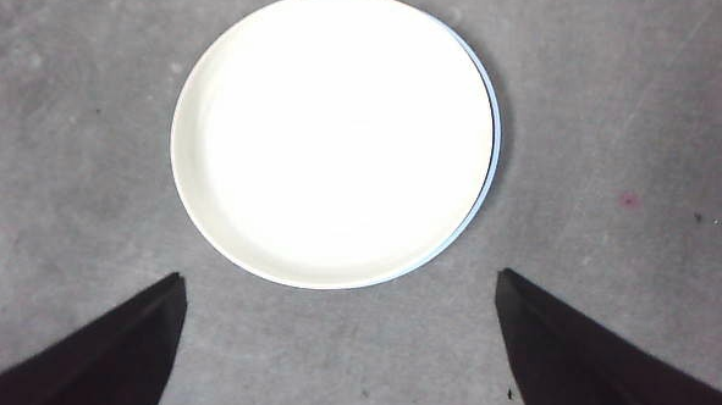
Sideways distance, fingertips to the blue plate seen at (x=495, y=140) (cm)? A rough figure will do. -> right 9 centimeters
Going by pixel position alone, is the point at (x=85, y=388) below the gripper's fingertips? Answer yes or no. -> yes
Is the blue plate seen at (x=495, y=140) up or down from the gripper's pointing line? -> down
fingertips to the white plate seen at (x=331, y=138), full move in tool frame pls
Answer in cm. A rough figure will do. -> left 1 centimeter; down 5 centimeters; forward 25 centimeters
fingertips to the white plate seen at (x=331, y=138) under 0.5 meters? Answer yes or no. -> yes
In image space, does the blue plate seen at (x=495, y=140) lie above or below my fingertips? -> above
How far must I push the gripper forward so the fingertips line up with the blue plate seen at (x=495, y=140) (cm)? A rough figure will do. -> approx. 21 centimeters
